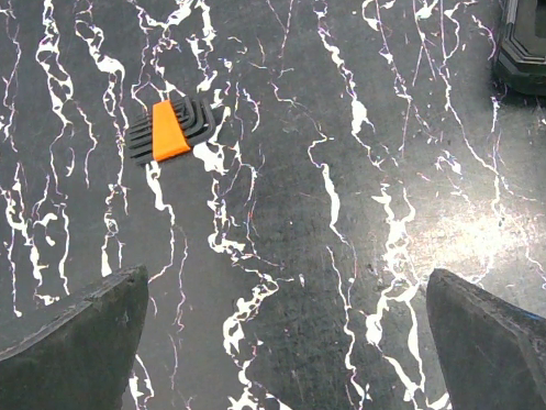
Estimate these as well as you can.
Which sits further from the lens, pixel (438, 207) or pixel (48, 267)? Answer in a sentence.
Of pixel (48, 267) and pixel (438, 207), the camera is farther from pixel (48, 267).
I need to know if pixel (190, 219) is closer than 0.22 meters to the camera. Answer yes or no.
No.
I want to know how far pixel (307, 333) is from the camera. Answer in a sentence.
Measured from the camera, pixel (307, 333) is 0.345 meters away.
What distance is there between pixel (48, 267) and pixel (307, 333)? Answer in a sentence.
A string stretched from pixel (48, 267) to pixel (307, 333) would measure 0.236 meters.
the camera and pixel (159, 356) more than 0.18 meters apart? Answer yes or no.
Yes.
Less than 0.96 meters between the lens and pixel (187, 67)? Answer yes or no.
Yes.
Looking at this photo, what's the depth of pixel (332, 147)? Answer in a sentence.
Pixel (332, 147) sits 0.372 meters from the camera.
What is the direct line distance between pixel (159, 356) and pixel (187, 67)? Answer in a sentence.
The estimated distance from pixel (187, 67) to pixel (159, 356) is 0.247 meters.
